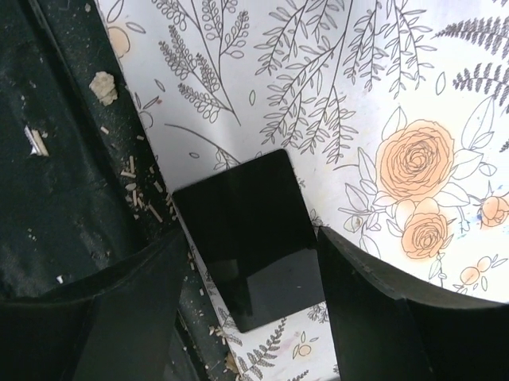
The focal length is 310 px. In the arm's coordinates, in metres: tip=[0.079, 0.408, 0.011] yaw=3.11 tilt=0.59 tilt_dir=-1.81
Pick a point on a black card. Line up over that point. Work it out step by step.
Black card: at (244, 216)
Where the gripper would land: (251, 235)
Gap right in the picture ≈ -0.003 m
Gap up in the picture ≈ 0.011 m
Picture right, in the arm's axes = (cos(yaw), sin(yaw)) = (cos(3.11), sin(3.11)) = (-1.000, 0.032)
Picture up, in the arm's axes = (-sin(yaw), cos(yaw)) = (-0.032, -1.000)
Move = gap right × picture right + gap up × picture up = -0.003 × (-1.000, 0.032) + 0.011 × (-0.032, -1.000) = (0.003, -0.011) m
New position = tip + move = (0.079, 0.408) + (0.003, -0.011) = (0.082, 0.397) m
Length of the move = √(0.003² + (-0.011)²) = 0.011 m
Lined up before the move (within 0.02 m)? 0.011 < 0.02, so yes
